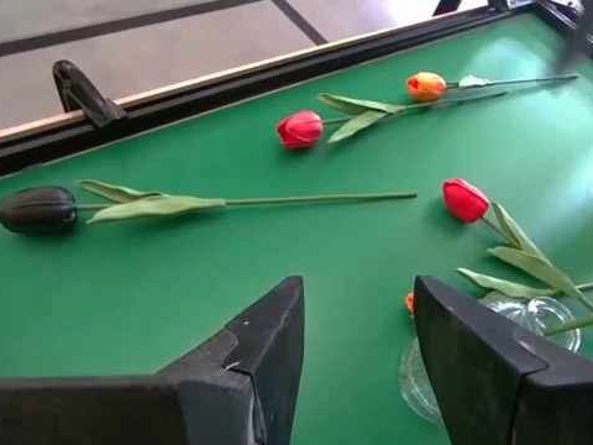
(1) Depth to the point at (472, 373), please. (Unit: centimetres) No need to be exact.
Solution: approximately 7 centimetres
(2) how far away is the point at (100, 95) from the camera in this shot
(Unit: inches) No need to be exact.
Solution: approximately 14 inches
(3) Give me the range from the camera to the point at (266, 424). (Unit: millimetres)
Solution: approximately 66 millimetres
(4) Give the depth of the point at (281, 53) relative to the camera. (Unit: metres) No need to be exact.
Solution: approximately 1.82 metres
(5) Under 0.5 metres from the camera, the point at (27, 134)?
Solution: yes
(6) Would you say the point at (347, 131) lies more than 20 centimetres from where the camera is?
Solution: yes
